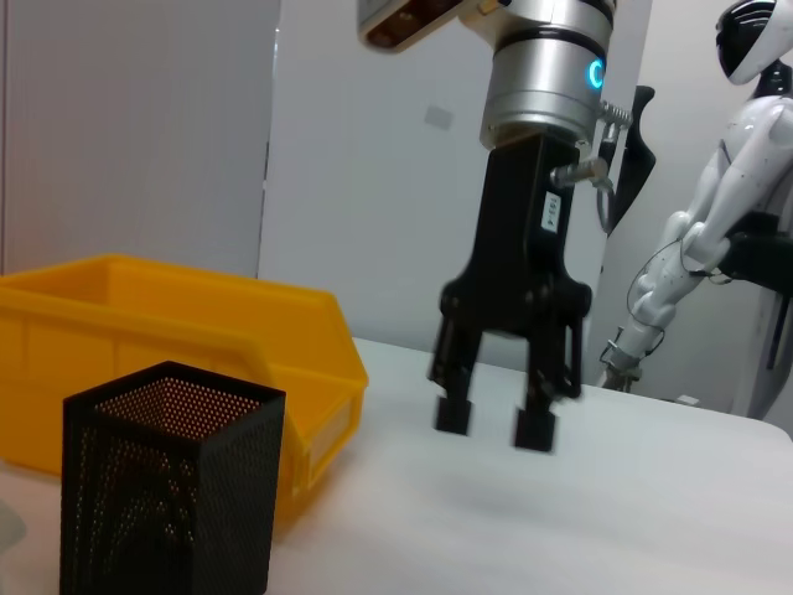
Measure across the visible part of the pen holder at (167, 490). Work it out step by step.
Actual size: about 9.8 cm
Edges: (61, 477), (276, 480)
Size in pixels = sqrt((276 - 61)^2 + (480 - 477)^2) = 215 px
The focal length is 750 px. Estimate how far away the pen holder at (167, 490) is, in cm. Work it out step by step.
Depth = focal length * actual size / size in pixels = 750 * 9.8 / 215 = 34.2 cm
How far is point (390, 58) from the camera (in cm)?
84.6
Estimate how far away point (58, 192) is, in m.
0.57
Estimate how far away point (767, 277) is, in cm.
185.2
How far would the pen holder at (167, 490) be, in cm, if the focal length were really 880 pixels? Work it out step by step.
Depth = focal length * actual size / size in pixels = 880 * 9.8 / 215 = 40.1 cm
